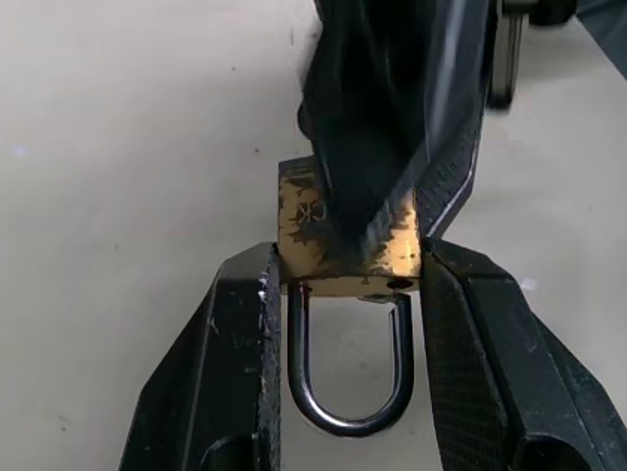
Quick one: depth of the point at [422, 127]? It's 8.8 centimetres away.
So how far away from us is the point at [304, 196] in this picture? It's about 9.8 centimetres away.
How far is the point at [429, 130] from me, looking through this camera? 8.8 centimetres from the camera.
